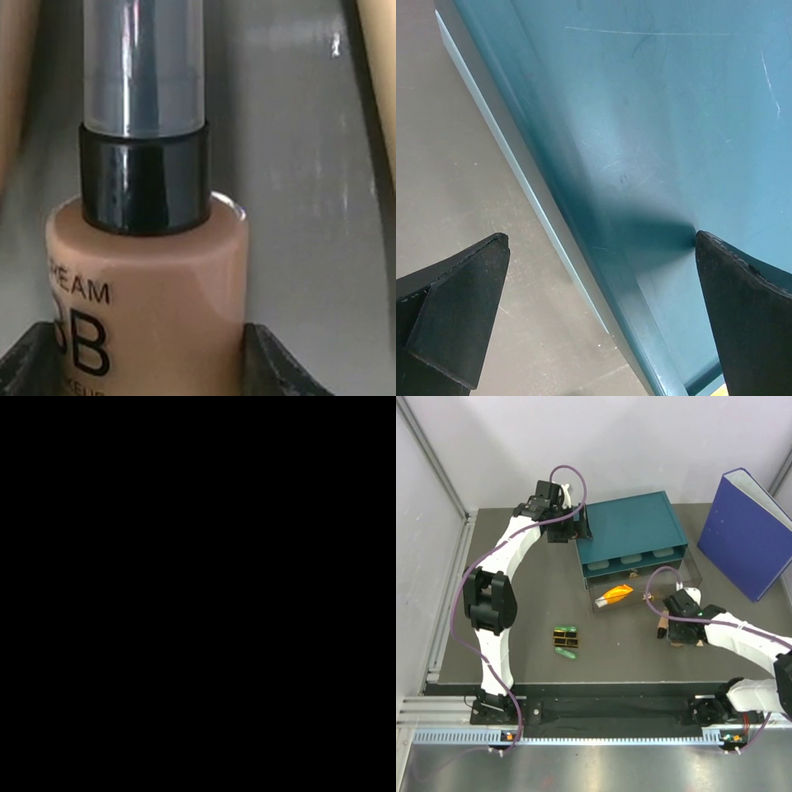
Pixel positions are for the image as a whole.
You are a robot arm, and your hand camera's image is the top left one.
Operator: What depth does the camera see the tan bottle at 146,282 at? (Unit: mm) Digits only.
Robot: 116
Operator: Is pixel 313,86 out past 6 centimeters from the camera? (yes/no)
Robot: yes
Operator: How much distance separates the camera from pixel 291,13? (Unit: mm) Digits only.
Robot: 136
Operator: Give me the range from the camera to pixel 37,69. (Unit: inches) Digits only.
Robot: 5.5
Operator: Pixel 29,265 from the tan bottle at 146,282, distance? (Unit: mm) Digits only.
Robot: 47
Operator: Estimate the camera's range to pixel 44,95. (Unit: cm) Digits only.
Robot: 14.0
